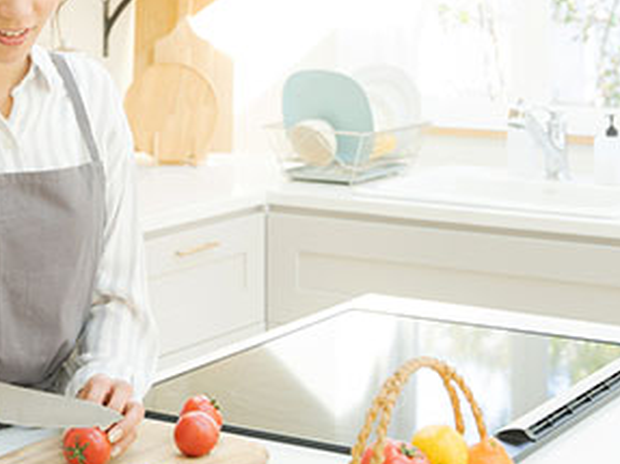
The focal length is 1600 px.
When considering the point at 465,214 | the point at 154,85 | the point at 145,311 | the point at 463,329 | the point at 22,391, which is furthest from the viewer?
the point at 154,85

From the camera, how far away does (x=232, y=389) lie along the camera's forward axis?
2069 mm

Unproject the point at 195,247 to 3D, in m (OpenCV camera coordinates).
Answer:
(-0.25, 0.03, 3.56)

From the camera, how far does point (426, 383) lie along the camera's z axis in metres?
2.15

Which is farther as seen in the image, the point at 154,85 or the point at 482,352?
the point at 154,85

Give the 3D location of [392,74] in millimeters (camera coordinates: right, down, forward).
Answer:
(211, -408, 4167)

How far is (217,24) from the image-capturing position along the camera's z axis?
14.7 feet

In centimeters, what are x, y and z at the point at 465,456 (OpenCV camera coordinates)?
(14, 21, 151)

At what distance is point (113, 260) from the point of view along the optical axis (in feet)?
6.65

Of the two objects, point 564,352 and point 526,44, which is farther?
point 526,44

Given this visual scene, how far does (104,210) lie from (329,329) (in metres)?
0.54

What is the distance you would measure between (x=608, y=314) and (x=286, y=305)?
2.57ft

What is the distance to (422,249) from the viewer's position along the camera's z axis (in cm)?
363

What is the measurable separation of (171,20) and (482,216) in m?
1.21

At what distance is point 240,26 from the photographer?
4.53m

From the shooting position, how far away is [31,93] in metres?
1.93

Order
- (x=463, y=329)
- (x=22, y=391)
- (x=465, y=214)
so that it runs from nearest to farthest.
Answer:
(x=22, y=391) → (x=463, y=329) → (x=465, y=214)

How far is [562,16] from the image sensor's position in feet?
14.0

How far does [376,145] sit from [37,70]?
2126mm

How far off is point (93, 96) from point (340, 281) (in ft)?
5.96

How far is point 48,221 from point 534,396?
2.14 ft

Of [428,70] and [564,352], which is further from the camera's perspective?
[428,70]

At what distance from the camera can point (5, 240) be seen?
187 cm
